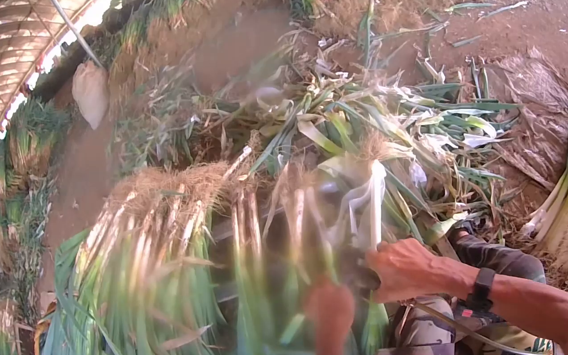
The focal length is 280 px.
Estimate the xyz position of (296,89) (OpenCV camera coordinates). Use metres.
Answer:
(0.048, -0.384, 1.165)

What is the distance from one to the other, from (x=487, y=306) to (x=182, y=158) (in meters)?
1.332

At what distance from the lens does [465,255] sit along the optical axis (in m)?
0.547

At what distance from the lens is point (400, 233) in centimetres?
53.5

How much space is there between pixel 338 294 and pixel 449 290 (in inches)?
7.85

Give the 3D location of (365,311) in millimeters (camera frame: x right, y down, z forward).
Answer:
(143, 253, 457)

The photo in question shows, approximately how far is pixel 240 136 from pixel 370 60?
0.702 meters

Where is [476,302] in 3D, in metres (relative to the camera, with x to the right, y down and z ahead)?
(0.235, 0.164, 0.260)

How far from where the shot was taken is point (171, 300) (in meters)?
0.573

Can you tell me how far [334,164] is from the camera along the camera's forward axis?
2.151ft

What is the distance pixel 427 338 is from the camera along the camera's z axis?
35.2 cm

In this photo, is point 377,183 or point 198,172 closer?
point 377,183

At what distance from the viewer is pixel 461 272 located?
28.8cm

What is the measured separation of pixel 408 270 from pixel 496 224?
0.588 m

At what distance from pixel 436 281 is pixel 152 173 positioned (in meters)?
0.733

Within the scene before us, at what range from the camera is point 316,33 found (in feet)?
4.652

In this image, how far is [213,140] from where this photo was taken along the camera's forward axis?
1269 mm

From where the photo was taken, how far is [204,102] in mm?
1404

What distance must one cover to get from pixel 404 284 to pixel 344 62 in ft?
3.862
